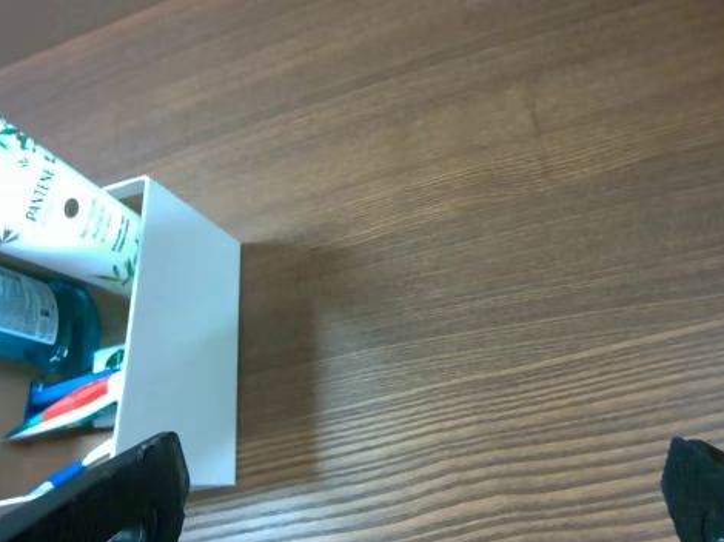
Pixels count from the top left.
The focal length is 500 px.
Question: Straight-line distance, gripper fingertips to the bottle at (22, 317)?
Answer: 0.377 metres

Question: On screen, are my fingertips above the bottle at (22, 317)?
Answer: no

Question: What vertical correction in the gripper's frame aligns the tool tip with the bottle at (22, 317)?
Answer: 0.097 metres down

